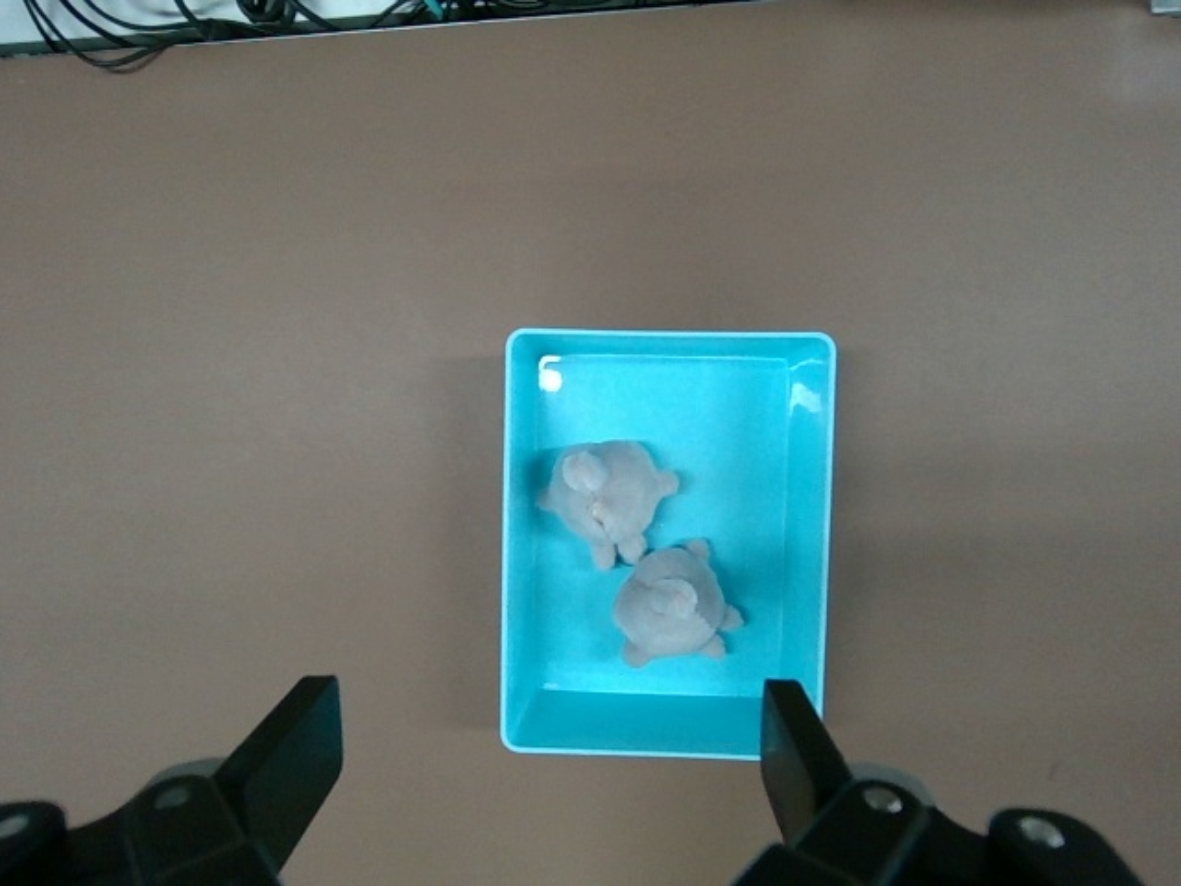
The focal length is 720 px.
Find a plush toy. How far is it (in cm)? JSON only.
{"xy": [604, 490], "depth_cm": 55.7}
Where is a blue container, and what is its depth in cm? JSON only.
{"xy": [727, 407], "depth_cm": 62.7}
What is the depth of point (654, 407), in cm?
63.0
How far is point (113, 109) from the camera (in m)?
0.636
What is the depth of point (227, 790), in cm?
11.5
